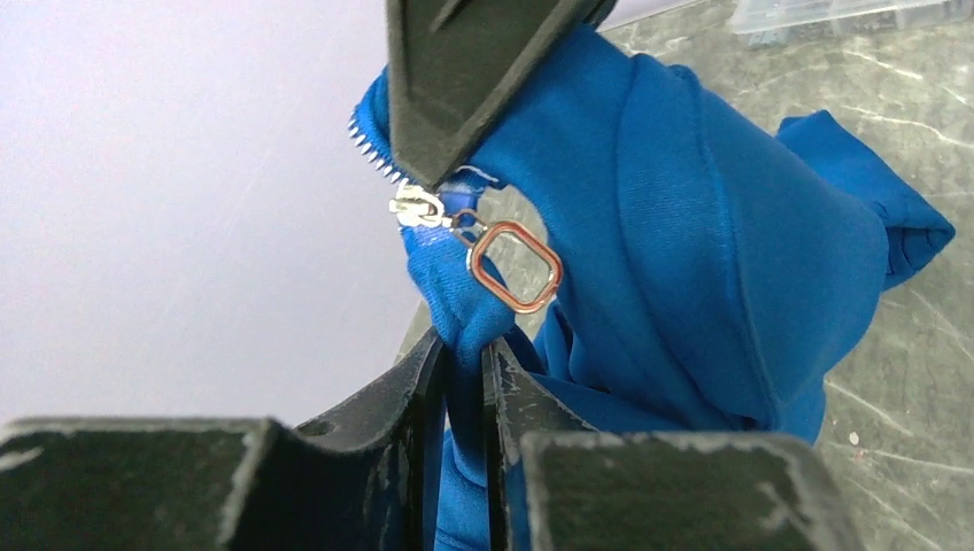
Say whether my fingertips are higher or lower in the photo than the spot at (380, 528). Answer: higher
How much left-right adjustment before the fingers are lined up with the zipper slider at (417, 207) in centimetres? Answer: 1.0 centimetres left
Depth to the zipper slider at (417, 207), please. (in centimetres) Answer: 12.0 centimetres
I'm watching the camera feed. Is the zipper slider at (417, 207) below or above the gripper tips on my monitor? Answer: above
